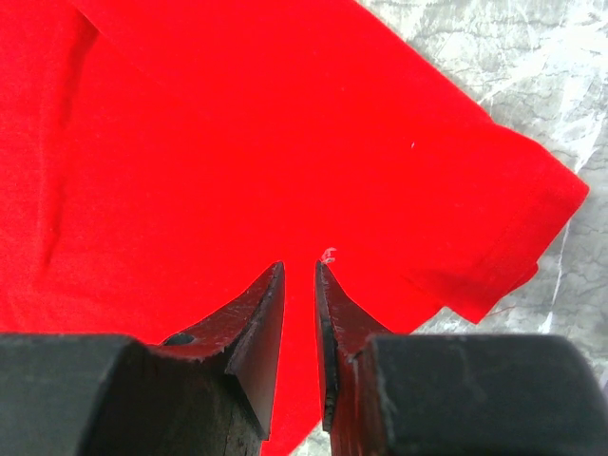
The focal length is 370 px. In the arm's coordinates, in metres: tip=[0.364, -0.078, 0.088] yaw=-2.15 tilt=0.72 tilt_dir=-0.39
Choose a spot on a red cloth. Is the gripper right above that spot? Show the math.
Red cloth: at (191, 144)
Going straight down, the gripper lands at: (324, 236)
Gap right in the image ≈ -0.082 m
Gap up in the image ≈ 0.054 m
Image right, in the arm's axes = (cos(yaw), sin(yaw)) = (cos(-2.15), sin(-2.15)) = (-0.547, -0.837)
Image up, in the arm's axes = (-sin(yaw), cos(yaw)) = (0.837, -0.547)
Move = gap right × image right + gap up × image up = -0.082 × (-0.547, -0.837) + 0.054 × (0.837, -0.547) = (0.090, 0.039) m
New position = tip + move = (0.364, -0.078) + (0.090, 0.039) = (0.454, -0.039) m
Distance to move = √(0.090² + 0.039²) = 0.098 m
Lined up (within 0.02 m)? 0.098 ≥ 0.02, so no
